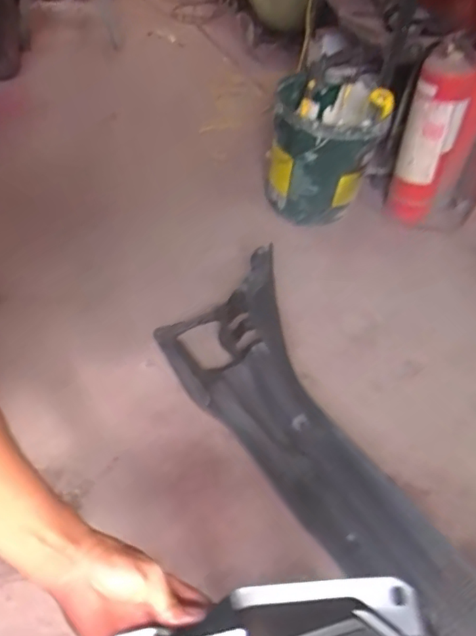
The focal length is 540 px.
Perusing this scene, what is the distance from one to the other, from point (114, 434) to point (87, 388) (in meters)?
0.15

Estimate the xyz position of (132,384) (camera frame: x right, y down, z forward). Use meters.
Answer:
(-0.219, 0.137, 1.111)

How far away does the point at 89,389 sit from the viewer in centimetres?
111.7

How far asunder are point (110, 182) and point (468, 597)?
67.44 inches

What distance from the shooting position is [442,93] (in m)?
1.35

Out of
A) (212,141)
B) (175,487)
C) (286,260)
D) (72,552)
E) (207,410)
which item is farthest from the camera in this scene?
(212,141)

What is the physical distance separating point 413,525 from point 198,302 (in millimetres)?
936

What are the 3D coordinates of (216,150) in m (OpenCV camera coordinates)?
(-0.079, -0.598, 1.970)

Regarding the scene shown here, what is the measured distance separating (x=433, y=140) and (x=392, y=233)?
10.61 inches

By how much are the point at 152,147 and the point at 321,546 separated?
1.62 meters

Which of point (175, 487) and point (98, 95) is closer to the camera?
point (175, 487)

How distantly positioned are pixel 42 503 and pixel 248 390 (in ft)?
2.03

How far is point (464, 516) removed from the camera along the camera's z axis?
958mm

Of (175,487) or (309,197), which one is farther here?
(309,197)

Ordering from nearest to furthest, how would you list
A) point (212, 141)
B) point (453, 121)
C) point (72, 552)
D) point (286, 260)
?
point (72, 552)
point (453, 121)
point (286, 260)
point (212, 141)

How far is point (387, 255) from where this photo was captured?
4.863 feet

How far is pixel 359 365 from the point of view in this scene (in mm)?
1259

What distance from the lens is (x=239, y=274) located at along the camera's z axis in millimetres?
1561

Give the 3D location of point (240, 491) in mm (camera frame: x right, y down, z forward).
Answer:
(5, 309, 949)

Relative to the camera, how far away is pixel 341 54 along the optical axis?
167.1 centimetres

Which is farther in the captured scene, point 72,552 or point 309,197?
point 309,197

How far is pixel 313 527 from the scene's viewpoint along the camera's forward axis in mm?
885

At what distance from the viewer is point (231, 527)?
35.72 inches
